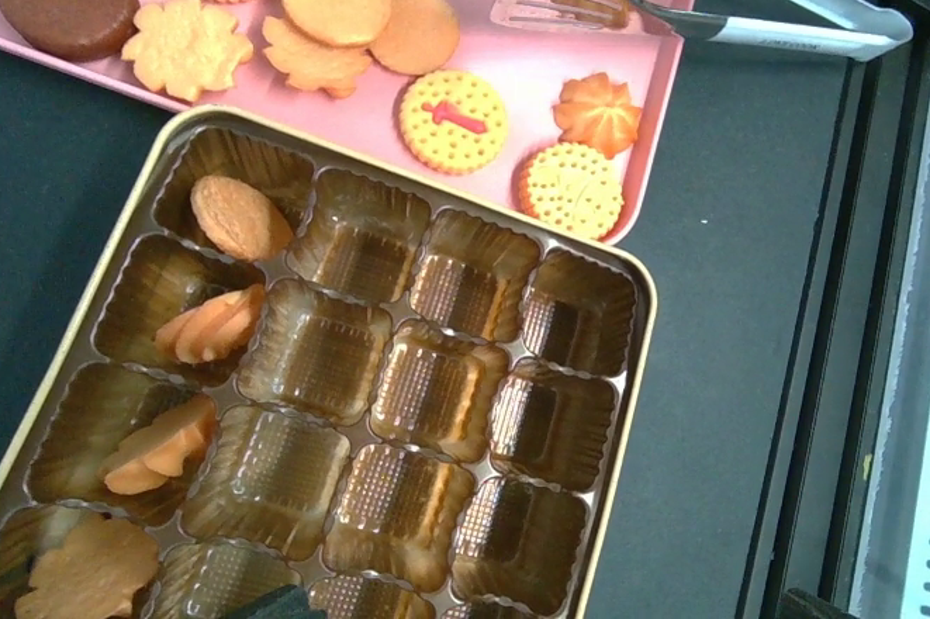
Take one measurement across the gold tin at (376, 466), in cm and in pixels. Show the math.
Actual size ≈ 17.9 cm
Edges: (58, 351), (600, 548)
Size in the image = √((600 − 58)² + (548 − 351)²) = 577 px
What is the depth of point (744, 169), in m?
0.32
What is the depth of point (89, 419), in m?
0.19
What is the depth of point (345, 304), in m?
0.22
